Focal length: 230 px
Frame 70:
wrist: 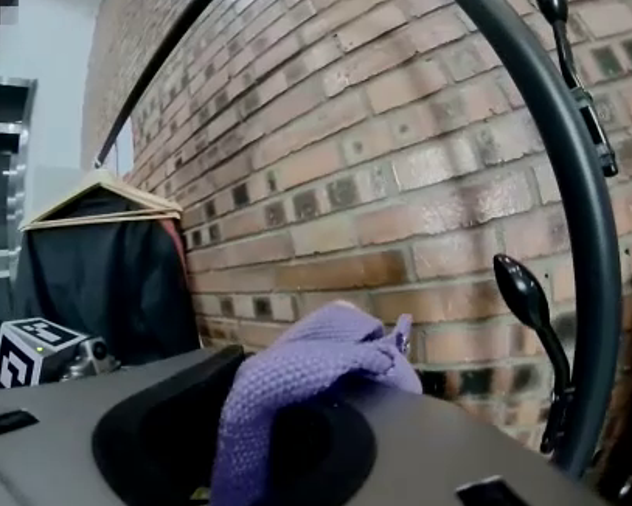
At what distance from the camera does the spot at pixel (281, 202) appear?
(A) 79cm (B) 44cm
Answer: (B)
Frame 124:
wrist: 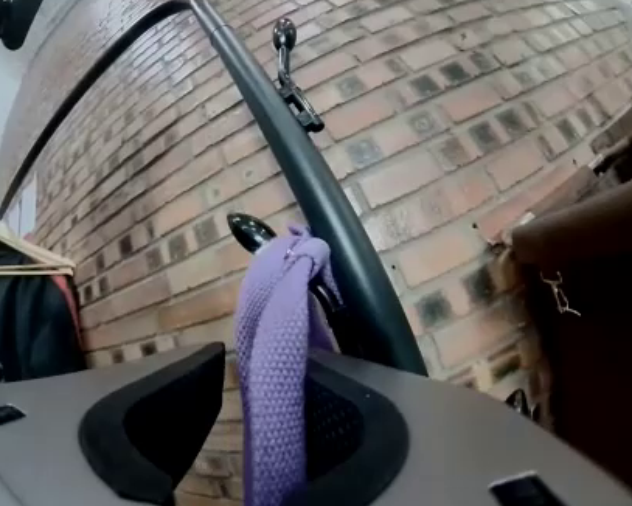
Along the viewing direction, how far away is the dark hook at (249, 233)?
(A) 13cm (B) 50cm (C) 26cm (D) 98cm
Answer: (A)
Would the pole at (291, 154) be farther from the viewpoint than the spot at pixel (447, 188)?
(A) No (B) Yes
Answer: (A)
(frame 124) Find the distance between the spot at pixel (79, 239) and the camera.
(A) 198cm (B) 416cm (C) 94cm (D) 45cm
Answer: (D)
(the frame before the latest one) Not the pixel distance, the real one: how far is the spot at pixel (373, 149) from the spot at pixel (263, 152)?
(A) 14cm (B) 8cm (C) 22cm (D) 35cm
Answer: (C)
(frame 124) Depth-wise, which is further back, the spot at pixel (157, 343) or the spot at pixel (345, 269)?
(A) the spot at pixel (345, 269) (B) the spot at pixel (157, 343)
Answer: (B)
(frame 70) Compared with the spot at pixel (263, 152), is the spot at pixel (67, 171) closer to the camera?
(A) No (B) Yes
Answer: (A)
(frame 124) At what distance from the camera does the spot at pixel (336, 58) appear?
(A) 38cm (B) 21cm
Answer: (A)
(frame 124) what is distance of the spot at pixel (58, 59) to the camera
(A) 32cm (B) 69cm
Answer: (B)
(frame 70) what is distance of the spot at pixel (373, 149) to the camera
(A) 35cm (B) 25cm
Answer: (A)
